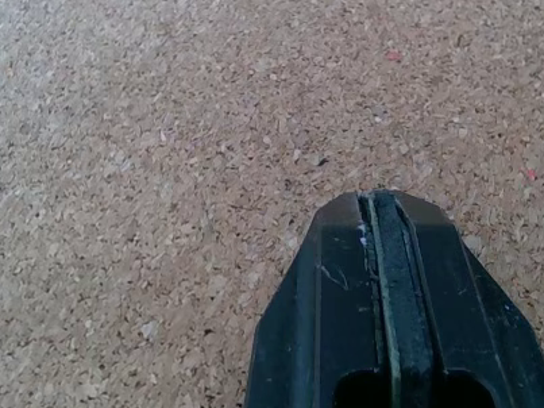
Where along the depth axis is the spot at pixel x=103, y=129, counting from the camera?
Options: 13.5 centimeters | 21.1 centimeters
13.5 centimeters
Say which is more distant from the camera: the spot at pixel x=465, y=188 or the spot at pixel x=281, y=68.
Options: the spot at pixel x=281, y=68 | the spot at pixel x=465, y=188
the spot at pixel x=281, y=68
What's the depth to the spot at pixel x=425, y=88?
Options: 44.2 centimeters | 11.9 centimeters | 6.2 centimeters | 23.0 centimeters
11.9 centimeters
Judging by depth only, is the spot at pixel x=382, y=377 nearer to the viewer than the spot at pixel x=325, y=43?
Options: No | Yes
Yes
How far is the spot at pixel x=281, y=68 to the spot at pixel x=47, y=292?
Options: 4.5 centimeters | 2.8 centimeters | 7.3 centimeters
7.3 centimeters
